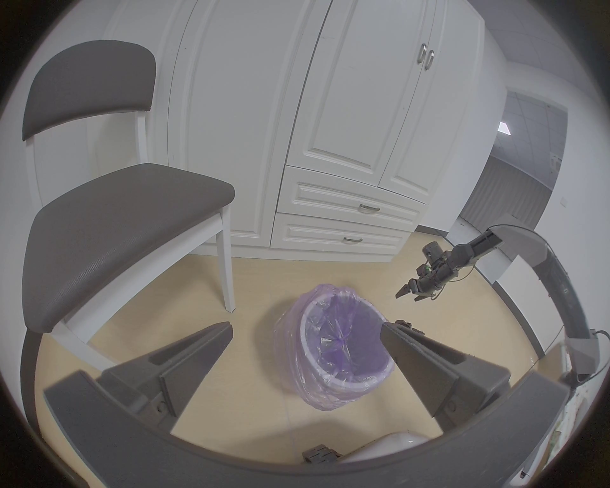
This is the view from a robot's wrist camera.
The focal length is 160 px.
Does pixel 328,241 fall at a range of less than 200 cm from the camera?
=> Yes.
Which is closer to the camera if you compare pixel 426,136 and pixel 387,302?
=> It's pixel 426,136.
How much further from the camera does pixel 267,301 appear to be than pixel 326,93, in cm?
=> Around 21 cm, I think.
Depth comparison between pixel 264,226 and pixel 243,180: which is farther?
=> pixel 264,226
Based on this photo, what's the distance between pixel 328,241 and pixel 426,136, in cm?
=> Approximately 66 cm.
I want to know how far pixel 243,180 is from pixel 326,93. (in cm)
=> About 40 cm apart.
